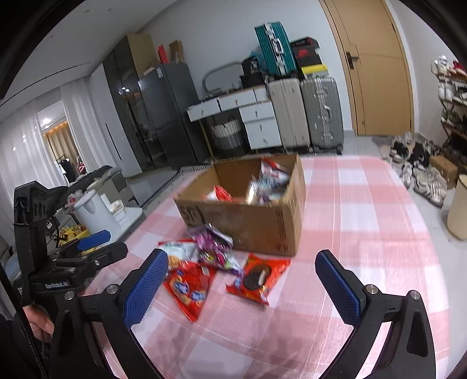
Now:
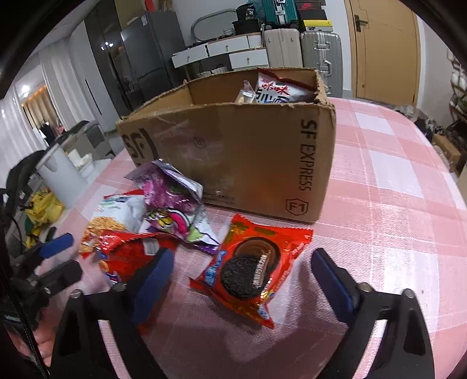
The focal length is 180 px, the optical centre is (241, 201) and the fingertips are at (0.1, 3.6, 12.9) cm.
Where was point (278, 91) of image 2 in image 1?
[273, 175]
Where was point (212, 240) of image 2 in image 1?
[237, 267]
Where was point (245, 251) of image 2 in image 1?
[255, 270]
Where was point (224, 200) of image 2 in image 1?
[243, 245]
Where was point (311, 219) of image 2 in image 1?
[290, 253]
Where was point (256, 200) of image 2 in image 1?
[260, 245]
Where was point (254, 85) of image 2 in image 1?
[258, 173]
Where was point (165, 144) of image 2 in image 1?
[209, 215]
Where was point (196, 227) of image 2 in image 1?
[229, 261]
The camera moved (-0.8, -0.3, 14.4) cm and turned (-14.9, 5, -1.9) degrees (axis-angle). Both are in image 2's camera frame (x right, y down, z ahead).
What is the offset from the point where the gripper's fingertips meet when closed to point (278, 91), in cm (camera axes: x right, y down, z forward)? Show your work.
In image 1: (273, 175)
Lens distortion: too large to triangulate
Depth ≈ 18.4 cm
Right of the camera ≈ 4.4 cm
Down from the camera ≈ -13.4 cm
Offset = (right, down, depth) − fingertips = (4.4, -13.4, 18.4) − (0.1, 3.6, 12.9) = (4.3, -17.0, 5.5) cm
Between the fingers? no
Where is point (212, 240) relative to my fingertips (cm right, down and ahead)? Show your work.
In image 1: (237, 267)
Lens distortion: too large to triangulate
Depth ≈ 16.1 cm
Right of the camera = (x − centre x) × depth / focal length = (212 − 241) × 16.1 / 180 = -2.6 cm
Down from the camera = (y − centre y) × depth / focal length = (240 − 201) × 16.1 / 180 = 3.5 cm
Offset = (right, down, depth) − fingertips = (-2.6, 3.5, 16.1) − (0.1, 3.6, 12.9) = (-2.7, -0.1, 3.2) cm
Between the fingers? no
